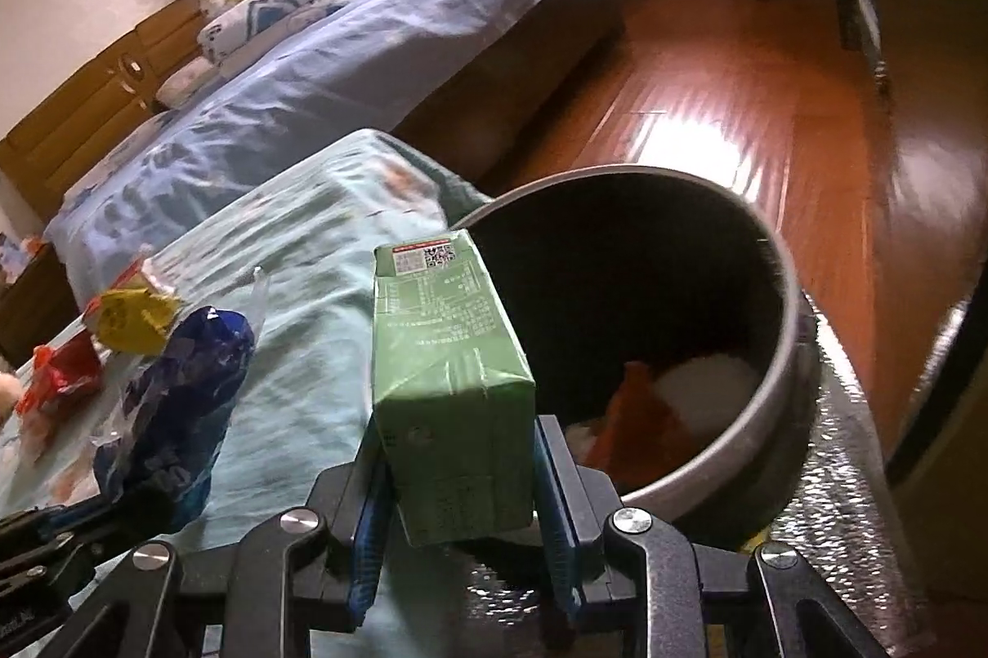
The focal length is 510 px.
What horizontal direction, left or right, takes the green carton at <450, 375> to the round trash bin at <614, 264> in this picture?
=> Right
Seen from the camera, does the green carton at <450, 375> have to move closer or farther to get over to the round trash bin at <614, 264>?
=> Farther
Is the green carton at <450, 375> thinner than 76 mm across? Reply YES or NO.
=> YES
To get the round trash bin at <614, 264> onto the green carton at <450, 375>, is the required image direction down or up?
=> Down
